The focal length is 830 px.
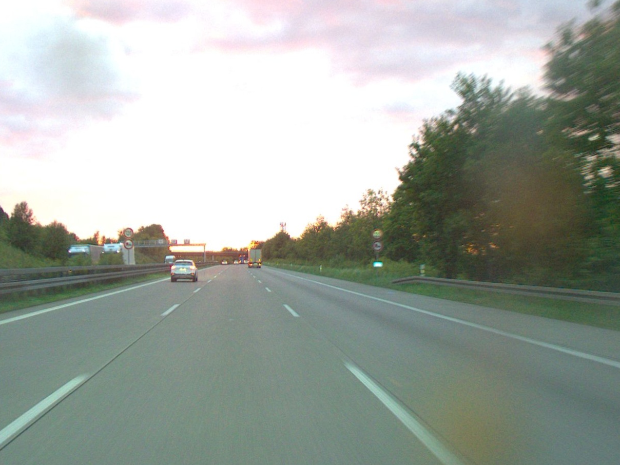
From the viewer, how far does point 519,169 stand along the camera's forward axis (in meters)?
40.3

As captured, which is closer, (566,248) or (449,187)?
(566,248)

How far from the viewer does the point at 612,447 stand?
7.09m

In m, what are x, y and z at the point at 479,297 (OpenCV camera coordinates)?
(6.48, 2.40, 32.27)

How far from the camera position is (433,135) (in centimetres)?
5012

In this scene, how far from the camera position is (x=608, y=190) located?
34.5m

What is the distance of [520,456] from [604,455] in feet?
2.26

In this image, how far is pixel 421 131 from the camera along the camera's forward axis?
2136 inches

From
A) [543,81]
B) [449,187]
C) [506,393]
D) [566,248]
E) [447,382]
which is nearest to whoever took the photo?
[506,393]

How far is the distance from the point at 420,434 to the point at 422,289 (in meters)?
33.4

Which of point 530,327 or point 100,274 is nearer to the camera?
point 530,327

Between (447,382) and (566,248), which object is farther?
(566,248)

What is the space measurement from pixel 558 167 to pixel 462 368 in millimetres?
25041

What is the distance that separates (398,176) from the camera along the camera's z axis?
55.6m

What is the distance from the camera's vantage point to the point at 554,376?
11465 millimetres

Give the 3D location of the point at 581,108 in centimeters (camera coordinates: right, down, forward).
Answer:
(872, -380, 2743)

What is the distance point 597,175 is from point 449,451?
2941cm

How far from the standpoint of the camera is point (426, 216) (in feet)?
186

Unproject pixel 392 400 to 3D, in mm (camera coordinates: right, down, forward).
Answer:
(920, 1789, 9284)

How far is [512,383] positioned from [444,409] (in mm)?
2238

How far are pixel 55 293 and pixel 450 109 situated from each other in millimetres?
26057

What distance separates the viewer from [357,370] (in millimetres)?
11764

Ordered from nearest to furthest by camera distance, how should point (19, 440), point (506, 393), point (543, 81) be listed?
point (19, 440) → point (506, 393) → point (543, 81)
